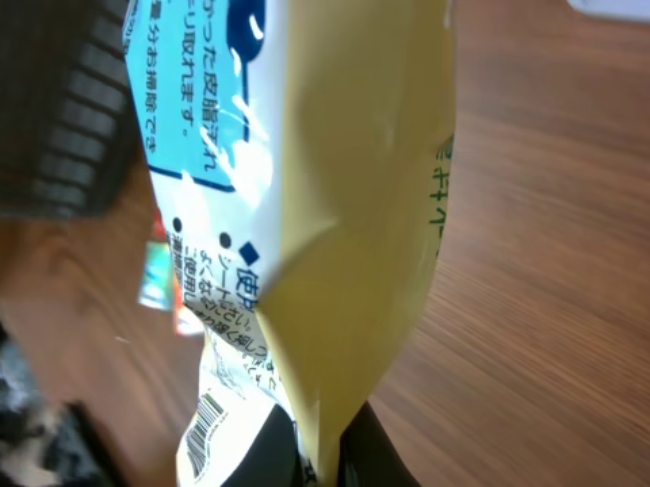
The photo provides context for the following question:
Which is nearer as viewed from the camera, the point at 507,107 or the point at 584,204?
the point at 584,204

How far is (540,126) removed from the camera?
1.008 ft

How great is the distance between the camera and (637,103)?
0.276m

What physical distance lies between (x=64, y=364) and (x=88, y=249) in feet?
0.554

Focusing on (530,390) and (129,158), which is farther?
(129,158)

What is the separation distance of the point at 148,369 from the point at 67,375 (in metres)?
0.193

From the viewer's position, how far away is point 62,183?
0.574 metres

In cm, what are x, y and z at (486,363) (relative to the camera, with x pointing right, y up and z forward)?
(11.1, -8.2, 30.1)

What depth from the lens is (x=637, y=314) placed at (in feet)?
0.844

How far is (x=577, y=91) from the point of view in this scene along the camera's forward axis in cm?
29.8

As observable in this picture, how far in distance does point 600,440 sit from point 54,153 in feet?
2.058

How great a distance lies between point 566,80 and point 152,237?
1.559 feet

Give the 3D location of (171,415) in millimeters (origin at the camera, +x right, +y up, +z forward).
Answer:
(-167, -188, 476)

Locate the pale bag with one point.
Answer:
[355, 203]

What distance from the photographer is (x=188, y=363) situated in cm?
47.4

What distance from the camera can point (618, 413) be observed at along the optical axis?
254 millimetres

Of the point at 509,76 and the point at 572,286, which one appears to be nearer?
the point at 572,286

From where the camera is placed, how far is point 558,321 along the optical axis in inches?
11.03
